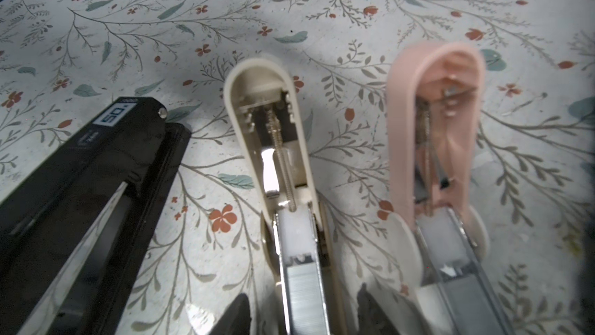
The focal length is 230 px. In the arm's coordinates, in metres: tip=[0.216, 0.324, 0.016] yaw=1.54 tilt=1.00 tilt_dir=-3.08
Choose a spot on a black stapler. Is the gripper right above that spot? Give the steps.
Black stapler: at (127, 147)
Going straight down, the gripper lands at: (301, 306)
Offset right in the image ~ -0.084 m
Offset up in the image ~ 0.067 m
Image right, in the arm's axes = (cos(yaw), sin(yaw)) = (cos(1.54), sin(1.54)) = (0.031, 1.000)
Image up, in the arm's axes = (-sin(yaw), cos(yaw)) = (-1.000, 0.031)
Move = offset right * image right + offset up * image up = -0.084 * (0.031, 1.000) + 0.067 * (-1.000, 0.031) = (-0.070, -0.082) m
Goal = tip + move = (0.216, 0.324) + (-0.070, -0.082) = (0.146, 0.242) m
Length of the move = sqrt((-0.070)**2 + (-0.082)**2) = 0.108 m
Lined up (within 0.02 m)? 0.108 >= 0.02, so no
